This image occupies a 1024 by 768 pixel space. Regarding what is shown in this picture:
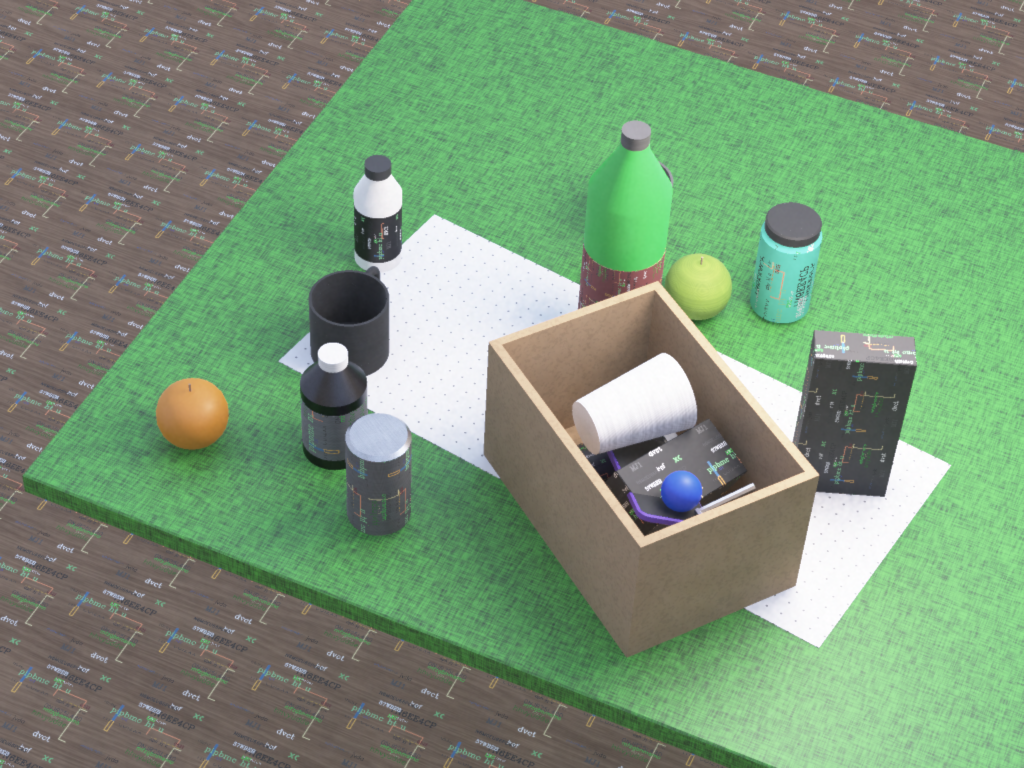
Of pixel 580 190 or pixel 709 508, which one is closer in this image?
pixel 709 508

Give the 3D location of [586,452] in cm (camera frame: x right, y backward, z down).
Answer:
(7.6, -228.8, 7.0)

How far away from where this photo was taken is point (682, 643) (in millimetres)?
2213

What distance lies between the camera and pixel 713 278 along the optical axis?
2484mm

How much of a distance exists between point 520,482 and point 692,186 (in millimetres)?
555

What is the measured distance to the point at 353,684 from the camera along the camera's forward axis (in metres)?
3.312

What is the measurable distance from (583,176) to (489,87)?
20.0cm

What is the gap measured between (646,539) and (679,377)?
0.663 ft

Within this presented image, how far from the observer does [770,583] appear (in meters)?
2.239

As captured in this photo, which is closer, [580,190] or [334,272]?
[334,272]

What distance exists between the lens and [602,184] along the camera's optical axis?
7.556ft

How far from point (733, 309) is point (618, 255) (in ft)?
0.835

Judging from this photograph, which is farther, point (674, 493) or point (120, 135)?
point (120, 135)

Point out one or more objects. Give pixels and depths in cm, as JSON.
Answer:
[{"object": "ball", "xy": [681, 491], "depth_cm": 214.8}, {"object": "can", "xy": [378, 474], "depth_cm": 221.9}]

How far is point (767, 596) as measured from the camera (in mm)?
2254

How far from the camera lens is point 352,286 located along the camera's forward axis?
2.459m

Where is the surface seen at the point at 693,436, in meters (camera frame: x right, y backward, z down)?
(0.182, -2.239, 0.053)

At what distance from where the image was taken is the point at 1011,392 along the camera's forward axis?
247.1 centimetres
